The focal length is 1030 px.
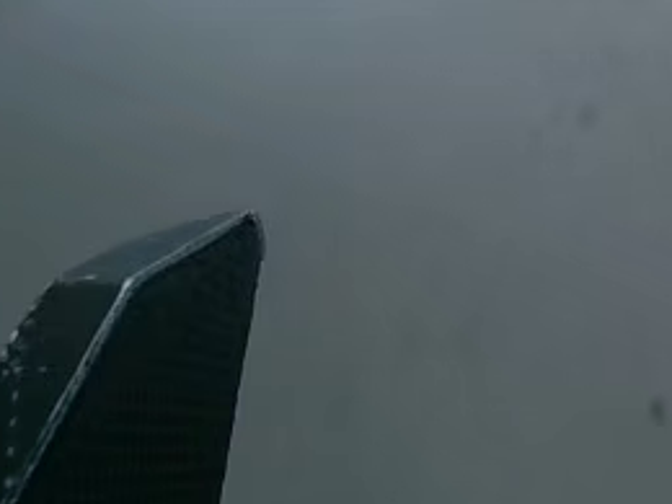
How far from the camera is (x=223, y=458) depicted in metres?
0.094

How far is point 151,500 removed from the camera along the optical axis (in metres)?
0.079

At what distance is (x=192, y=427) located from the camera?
0.087 metres

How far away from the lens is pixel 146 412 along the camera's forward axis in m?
0.078

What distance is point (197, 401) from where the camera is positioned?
0.288 feet
